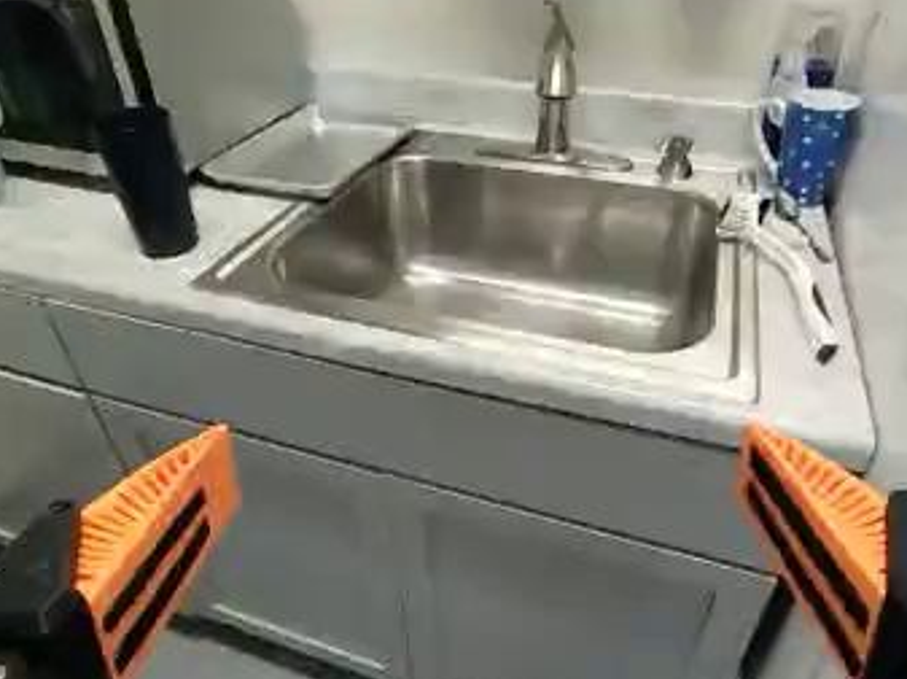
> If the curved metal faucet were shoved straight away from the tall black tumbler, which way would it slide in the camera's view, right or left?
right
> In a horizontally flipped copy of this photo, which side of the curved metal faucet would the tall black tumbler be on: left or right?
right
